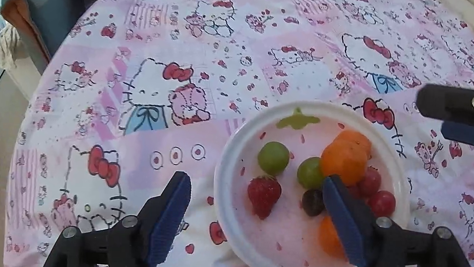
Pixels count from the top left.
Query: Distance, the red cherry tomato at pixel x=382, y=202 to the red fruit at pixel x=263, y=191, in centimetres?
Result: Estimated: 11.4 centimetres.
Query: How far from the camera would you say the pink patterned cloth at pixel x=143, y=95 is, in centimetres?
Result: The depth is 25.5 centimetres.
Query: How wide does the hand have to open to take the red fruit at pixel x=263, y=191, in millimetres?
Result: About 29 millimetres.
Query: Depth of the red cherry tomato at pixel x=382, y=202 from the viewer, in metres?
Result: Its depth is about 0.179 metres.
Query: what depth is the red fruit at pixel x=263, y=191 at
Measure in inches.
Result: About 7.5 inches.
